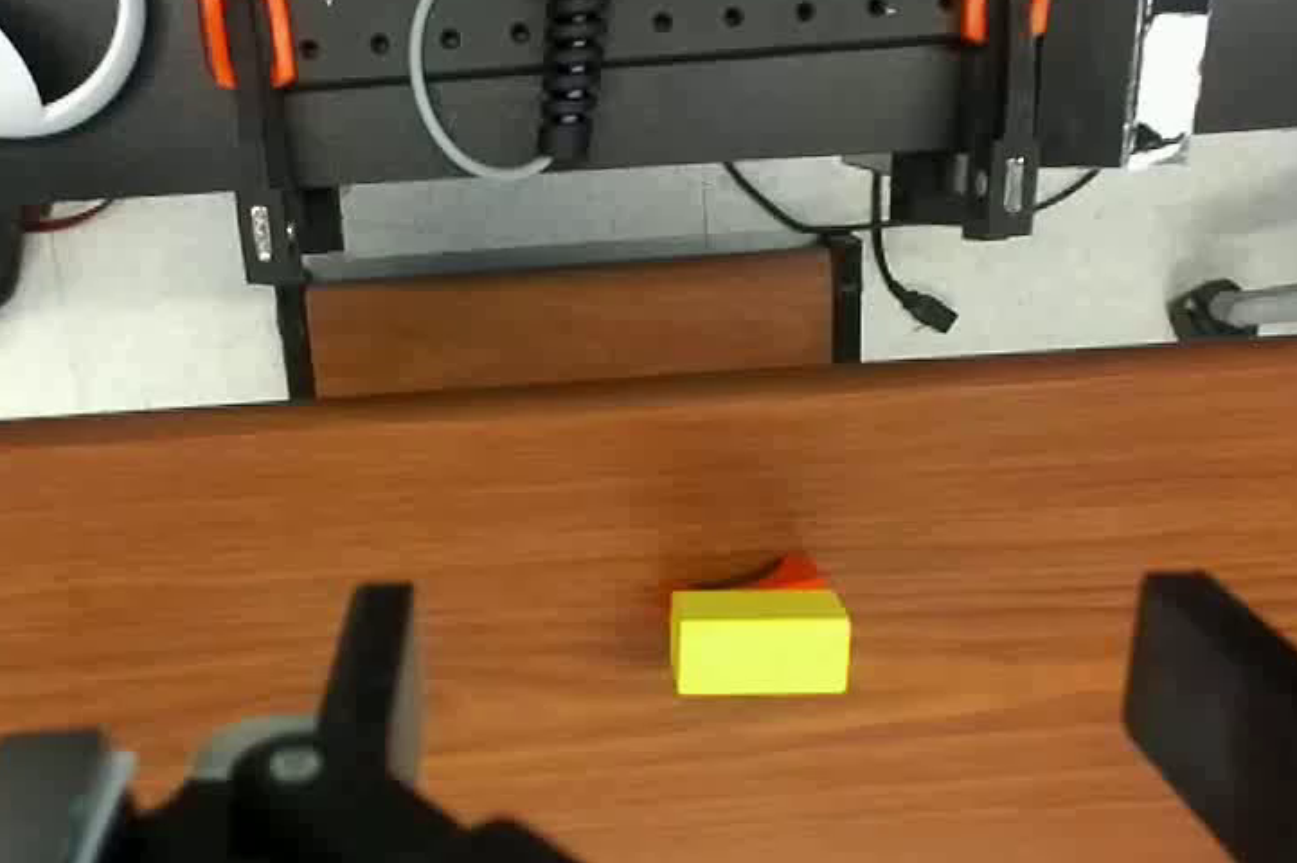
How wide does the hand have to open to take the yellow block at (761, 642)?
3.8 centimeters.
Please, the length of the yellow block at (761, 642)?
6.3 centimeters.
